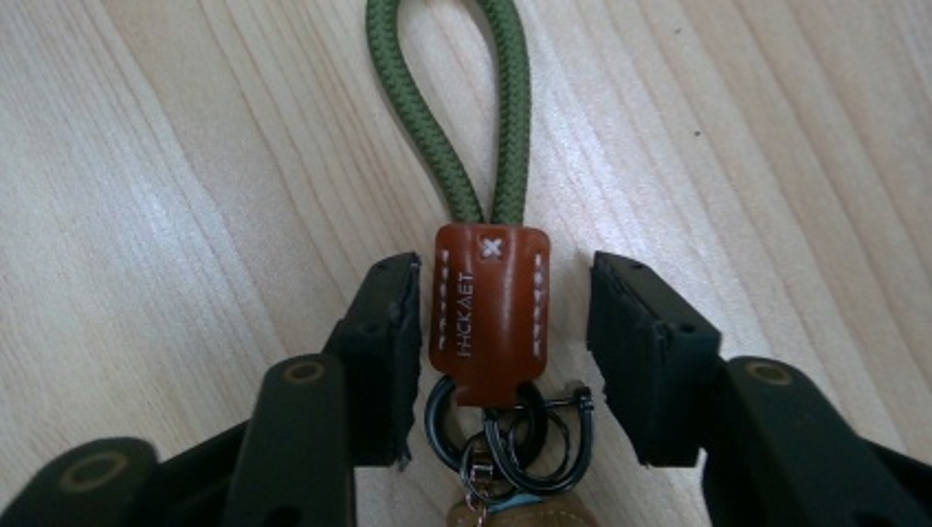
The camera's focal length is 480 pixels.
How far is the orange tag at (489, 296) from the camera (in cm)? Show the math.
True size ≈ 3.8 cm
Endpoints: (486, 404), (492, 225)
Apparent size = sqrt((492 - 486)^2 + (404 - 225)^2) = 179 px
Distance from the camera = focal length * true size / apparent size = 480 * 3.8 / 179 = 10.2 cm
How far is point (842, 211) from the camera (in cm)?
10.9
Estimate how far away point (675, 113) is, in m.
0.110
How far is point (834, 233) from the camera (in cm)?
11.0
